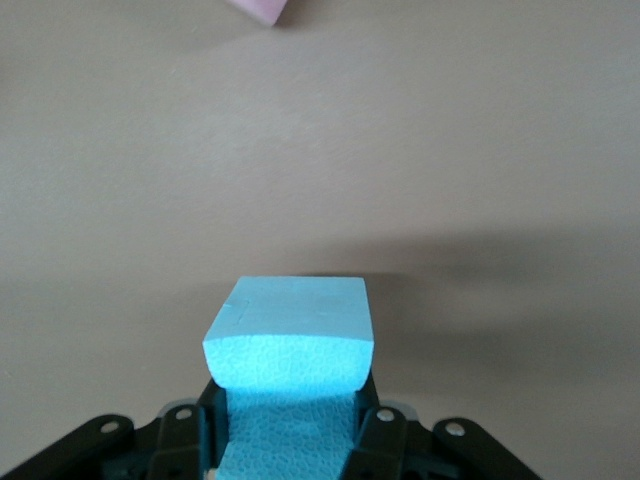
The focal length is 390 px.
> Taking the held blue block near (291, 341) as the closer one, how much farther is the point at (382, 298)? A rough figure will do.
about 11 centimeters
> Report the depth value at the point at (580, 91). A rough figure will do.
about 21 centimeters
> Distance from camera: which is greater, the point at (506, 29) or the point at (343, 318)?
the point at (506, 29)
> What's the camera's distance to the point at (589, 79)? A rough figure will do.
about 21 centimeters
